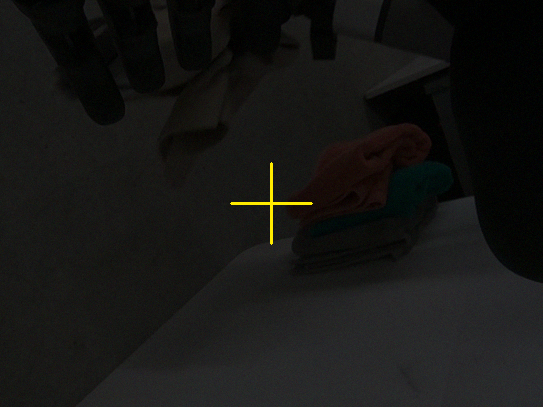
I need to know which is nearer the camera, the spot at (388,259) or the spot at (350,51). the spot at (388,259)
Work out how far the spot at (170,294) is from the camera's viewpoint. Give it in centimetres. 82.9 cm
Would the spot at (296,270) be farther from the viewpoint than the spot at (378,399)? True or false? true
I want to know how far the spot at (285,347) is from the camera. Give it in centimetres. 53.3 cm
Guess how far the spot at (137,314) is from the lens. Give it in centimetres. 76.3 cm
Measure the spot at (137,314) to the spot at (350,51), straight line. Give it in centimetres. 139.6 cm
